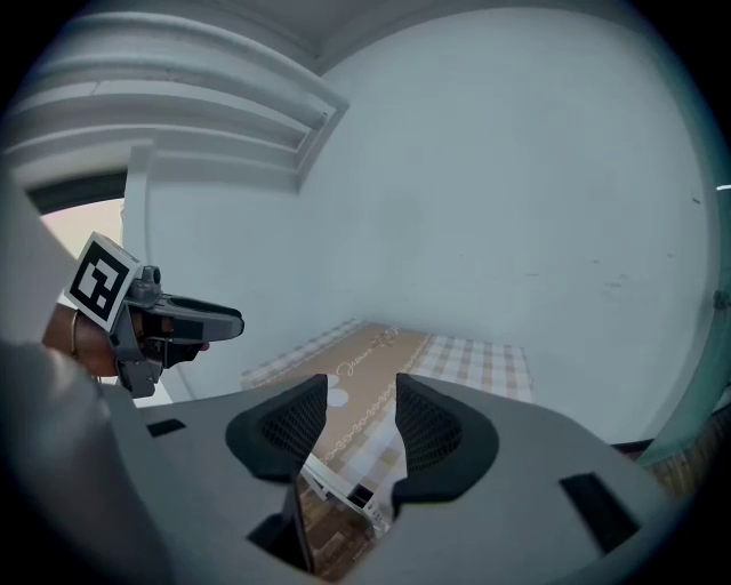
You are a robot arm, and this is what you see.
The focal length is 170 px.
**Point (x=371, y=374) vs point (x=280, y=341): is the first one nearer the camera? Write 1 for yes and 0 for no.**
1

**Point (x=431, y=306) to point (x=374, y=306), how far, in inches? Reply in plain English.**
My estimate is 12.0 inches.

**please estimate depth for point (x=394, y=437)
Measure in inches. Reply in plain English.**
The depth is 11.1 inches.

